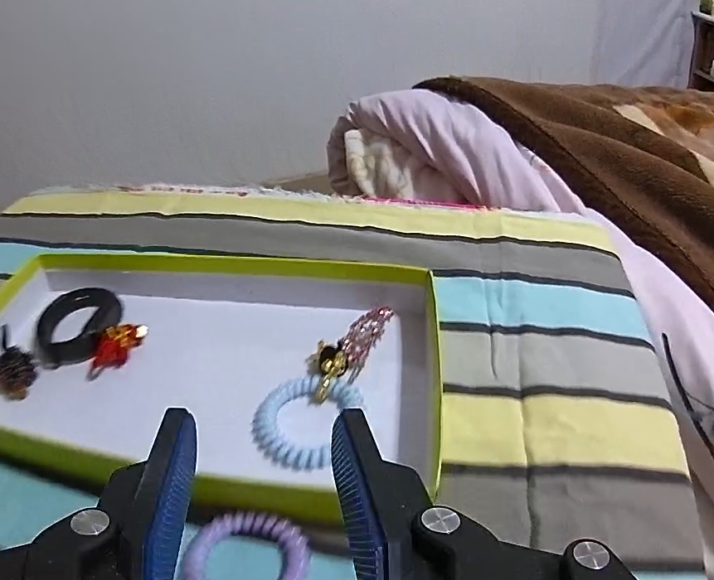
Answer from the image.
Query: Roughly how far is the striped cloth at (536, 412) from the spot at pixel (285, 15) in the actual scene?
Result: 1.195 m
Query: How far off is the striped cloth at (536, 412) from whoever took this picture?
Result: 0.252 m
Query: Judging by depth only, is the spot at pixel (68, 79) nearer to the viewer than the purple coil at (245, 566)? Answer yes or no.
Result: no
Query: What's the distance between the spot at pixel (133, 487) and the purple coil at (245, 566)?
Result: 0.128 m
